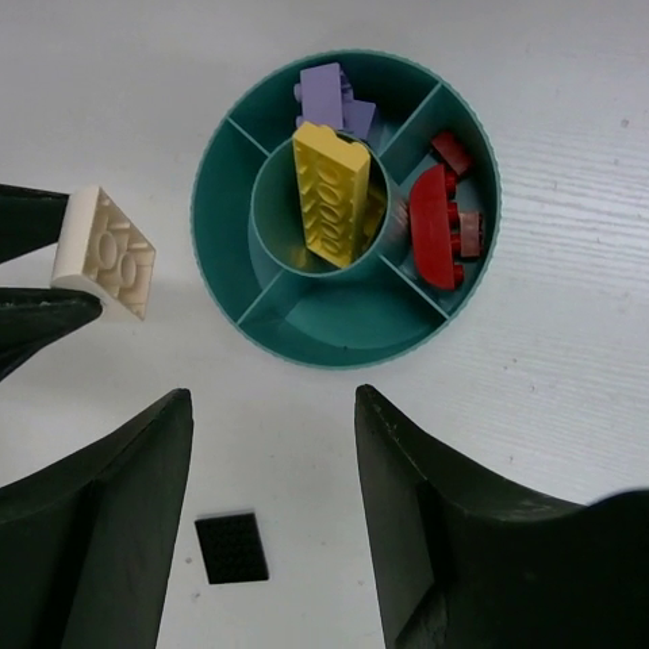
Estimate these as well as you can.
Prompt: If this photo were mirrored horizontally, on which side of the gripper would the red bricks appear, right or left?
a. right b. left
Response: b

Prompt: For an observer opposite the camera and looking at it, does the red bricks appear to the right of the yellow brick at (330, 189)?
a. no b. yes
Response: a

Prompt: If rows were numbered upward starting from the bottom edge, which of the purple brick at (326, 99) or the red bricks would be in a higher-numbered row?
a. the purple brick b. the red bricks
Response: a

